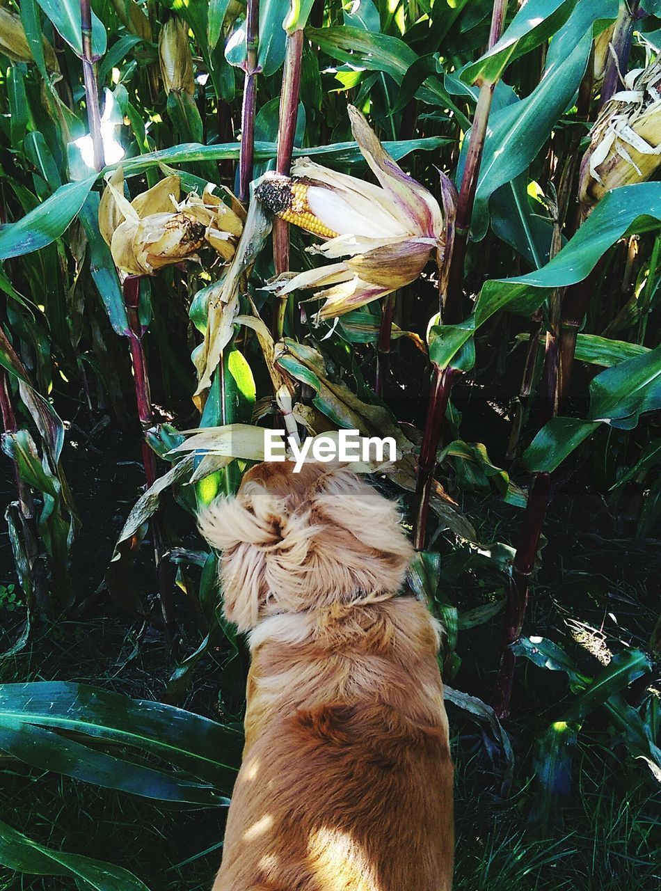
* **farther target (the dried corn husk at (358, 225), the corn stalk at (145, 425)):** The corn stalk.
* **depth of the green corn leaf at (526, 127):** 114.8 cm.
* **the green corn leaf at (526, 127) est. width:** 7.2 cm.
